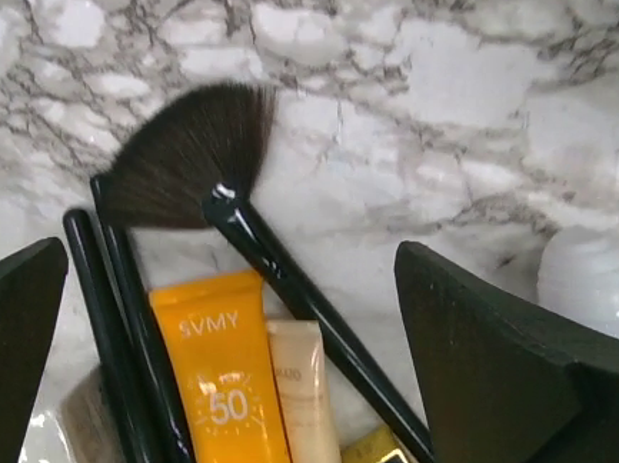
Compared with the jaws, is the orange tube at (210, 317) on the left or the right? Tell me briefly.
=> The orange tube at (210, 317)? left.
Give the straight-line distance between the beige tube at (296, 340) and the tool tip. I need it in inches. Round it. Tell me briefly.
=> Close to 3 in.
